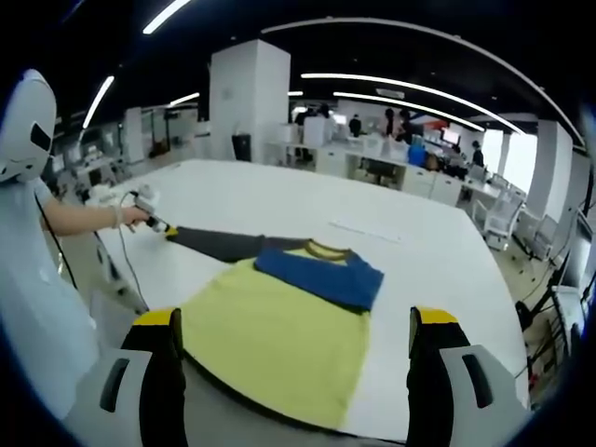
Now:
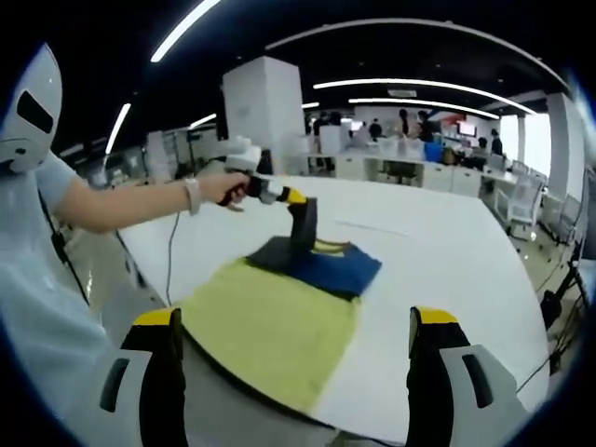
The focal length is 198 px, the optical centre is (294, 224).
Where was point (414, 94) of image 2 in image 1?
[402, 96]
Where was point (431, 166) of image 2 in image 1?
[413, 169]
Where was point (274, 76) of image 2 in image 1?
[264, 61]
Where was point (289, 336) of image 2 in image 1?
[305, 355]
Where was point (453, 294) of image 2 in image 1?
[448, 307]
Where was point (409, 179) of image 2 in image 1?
[387, 178]
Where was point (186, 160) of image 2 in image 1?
[162, 139]
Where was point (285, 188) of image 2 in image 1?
moved
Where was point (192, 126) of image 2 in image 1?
[171, 104]
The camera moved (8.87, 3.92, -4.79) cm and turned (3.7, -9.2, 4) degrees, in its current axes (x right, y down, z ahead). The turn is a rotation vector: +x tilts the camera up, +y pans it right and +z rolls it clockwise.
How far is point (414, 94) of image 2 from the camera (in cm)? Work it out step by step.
Same point in image 1: (402, 96)
Lens distortion: too large to triangulate
Depth by eye: about 424.0 cm
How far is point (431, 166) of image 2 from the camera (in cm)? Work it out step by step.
Same point in image 1: (413, 169)
Lens distortion: too large to triangulate
Depth by eye: about 183.3 cm
